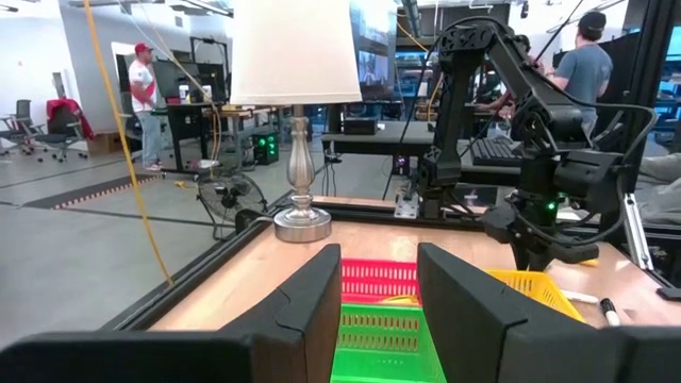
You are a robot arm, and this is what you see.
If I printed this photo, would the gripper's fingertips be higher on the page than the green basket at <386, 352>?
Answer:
Yes.
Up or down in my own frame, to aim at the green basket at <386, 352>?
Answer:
Shift down, then it points at the green basket at <386, 352>.
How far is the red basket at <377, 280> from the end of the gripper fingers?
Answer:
Roughly 17.4 inches.
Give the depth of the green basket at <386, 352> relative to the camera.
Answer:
That's 16.2 inches.
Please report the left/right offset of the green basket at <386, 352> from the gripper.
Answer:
Around 1.6 inches right.
